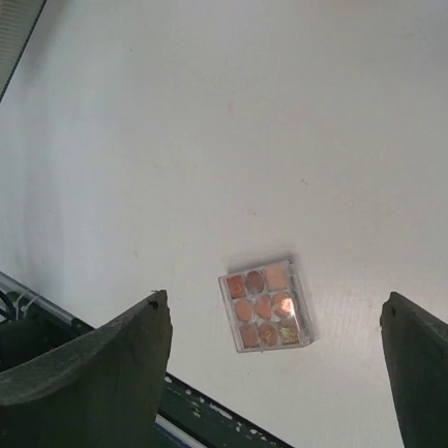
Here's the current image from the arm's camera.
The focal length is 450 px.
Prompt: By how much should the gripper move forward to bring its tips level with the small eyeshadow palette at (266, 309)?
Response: Roughly 0.101 m.

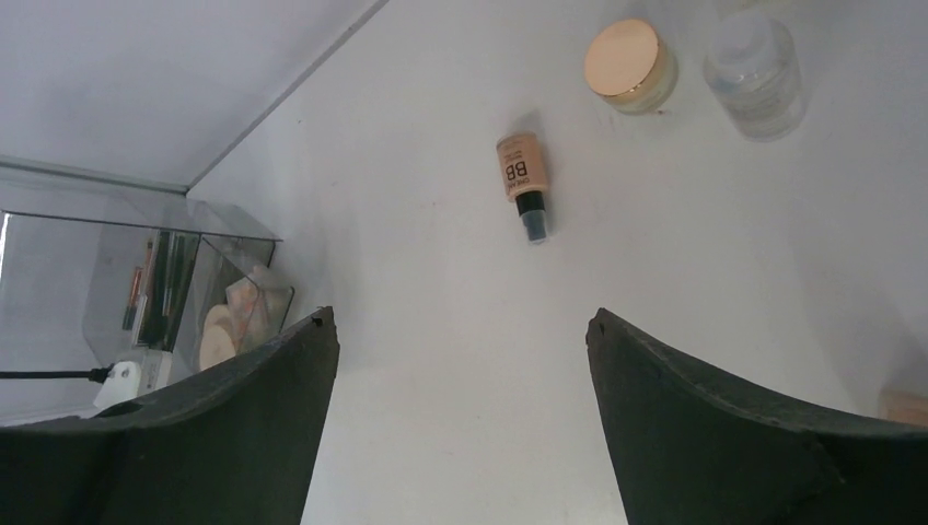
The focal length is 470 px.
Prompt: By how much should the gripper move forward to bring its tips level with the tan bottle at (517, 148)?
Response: Roughly 0.242 m.

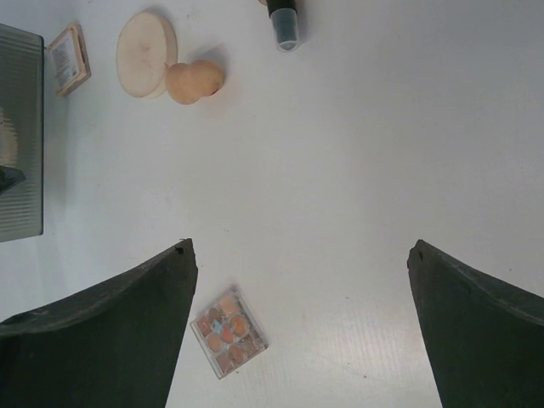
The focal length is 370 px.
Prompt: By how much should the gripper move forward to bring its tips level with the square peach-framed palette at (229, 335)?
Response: Roughly 0.045 m.

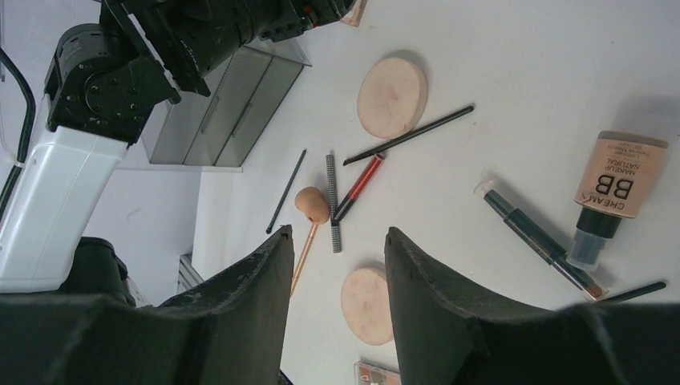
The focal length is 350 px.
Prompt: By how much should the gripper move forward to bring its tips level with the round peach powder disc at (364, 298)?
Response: Roughly 0.078 m.

